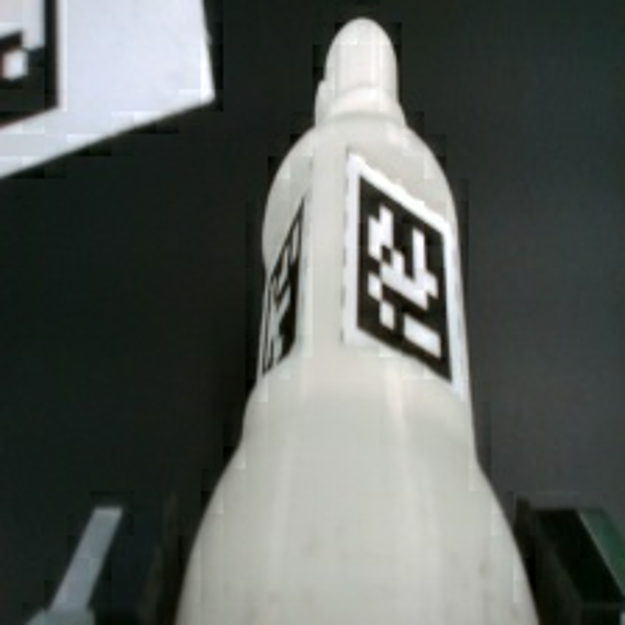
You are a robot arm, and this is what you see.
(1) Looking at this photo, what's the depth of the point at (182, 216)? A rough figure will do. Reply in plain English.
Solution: From where the picture was taken, the point at (182, 216) is about 14 centimeters away.
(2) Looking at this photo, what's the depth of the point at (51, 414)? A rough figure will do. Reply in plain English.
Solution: From where the picture was taken, the point at (51, 414) is about 13 centimeters away.
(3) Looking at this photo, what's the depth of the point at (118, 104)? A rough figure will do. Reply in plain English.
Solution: From where the picture was taken, the point at (118, 104) is about 15 centimeters away.
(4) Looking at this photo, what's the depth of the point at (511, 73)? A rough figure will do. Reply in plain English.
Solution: From where the picture was taken, the point at (511, 73) is about 15 centimeters away.
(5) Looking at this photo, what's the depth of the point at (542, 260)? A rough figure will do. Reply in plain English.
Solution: From where the picture was taken, the point at (542, 260) is about 13 centimeters away.
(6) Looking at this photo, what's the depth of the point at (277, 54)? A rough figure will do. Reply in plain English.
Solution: From where the picture was taken, the point at (277, 54) is about 16 centimeters away.
